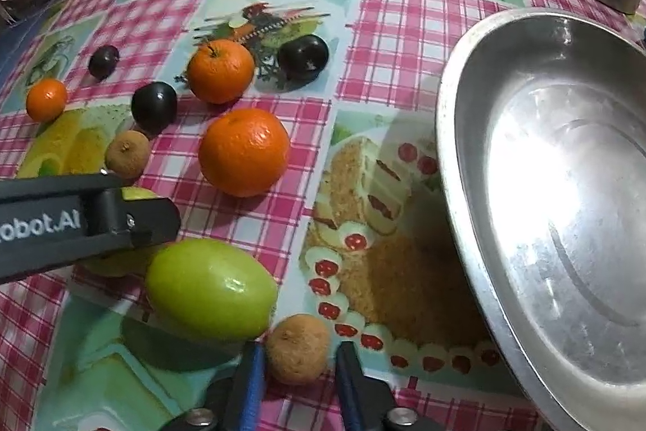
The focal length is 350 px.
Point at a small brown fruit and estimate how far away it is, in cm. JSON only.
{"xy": [298, 342], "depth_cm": 11.7}
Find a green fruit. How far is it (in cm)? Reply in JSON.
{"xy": [207, 286], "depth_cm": 11.5}
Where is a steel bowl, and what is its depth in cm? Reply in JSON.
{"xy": [585, 198], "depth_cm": 12.4}
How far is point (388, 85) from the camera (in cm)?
15.7
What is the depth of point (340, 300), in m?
0.139
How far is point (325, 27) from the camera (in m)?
0.174
